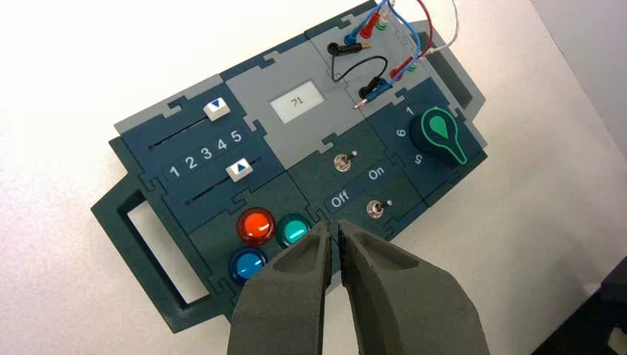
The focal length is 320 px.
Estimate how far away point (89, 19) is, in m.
0.36
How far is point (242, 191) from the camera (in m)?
0.28
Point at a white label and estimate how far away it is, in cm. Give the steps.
Position in the image: (303, 97)
Edges: (291, 91), (303, 112)
Span in the image = √((303 - 291)² + (112 - 91)²) = 24 px
True span ≈ 2.5 cm
Depth = focal length × true span / span in the image = 320 × 2.5 / 24 = 33.3 cm
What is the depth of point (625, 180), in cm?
52.4
